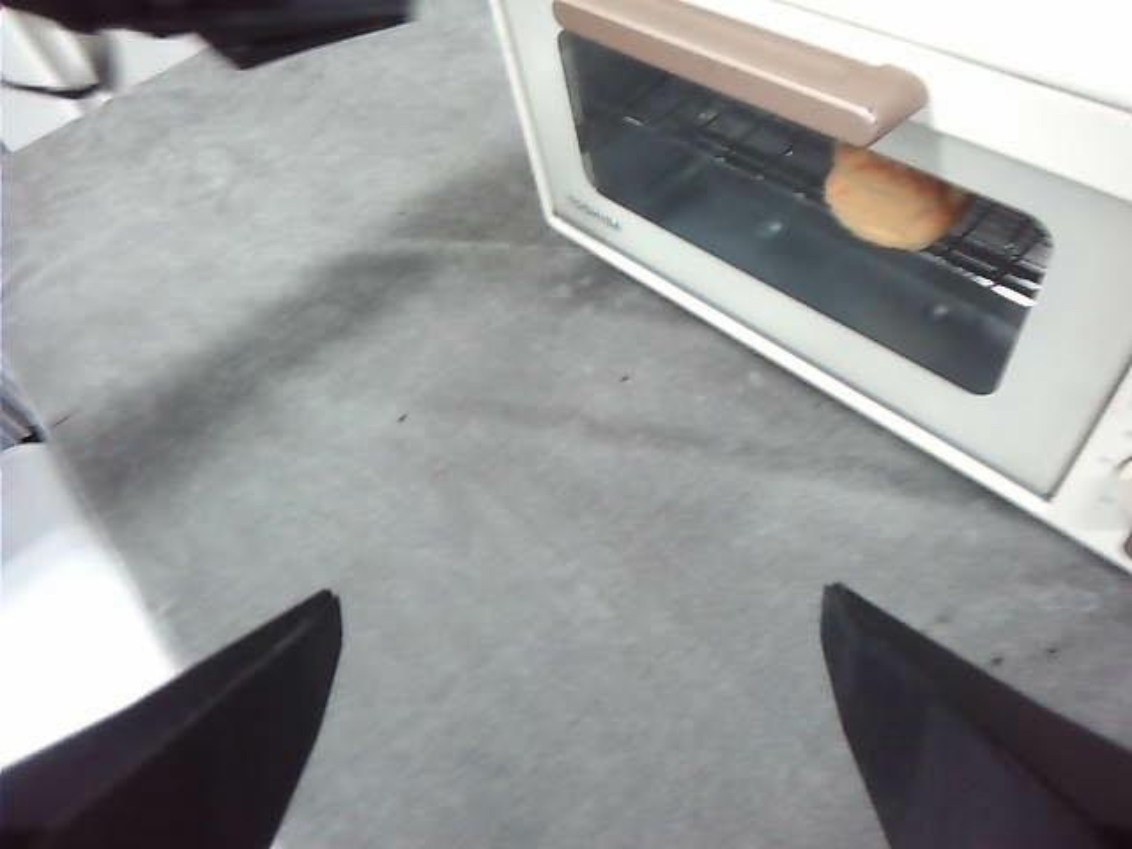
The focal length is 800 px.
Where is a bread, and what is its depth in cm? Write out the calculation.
Position in the image: (890, 204)
Edge pixels: (827, 178), (948, 227)
Size in pixels = sqrt((948 - 827)^2 + (227 - 178)^2) = 131 px
Real size: about 4.9 cm
Distance = focal length * real size / size in pixels = 800 * 4.9 / 131 = 29.9 cm
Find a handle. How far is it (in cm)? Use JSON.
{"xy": [846, 98], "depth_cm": 22.3}
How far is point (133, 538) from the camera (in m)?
0.418
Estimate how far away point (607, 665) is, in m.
0.337
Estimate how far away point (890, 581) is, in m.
0.337
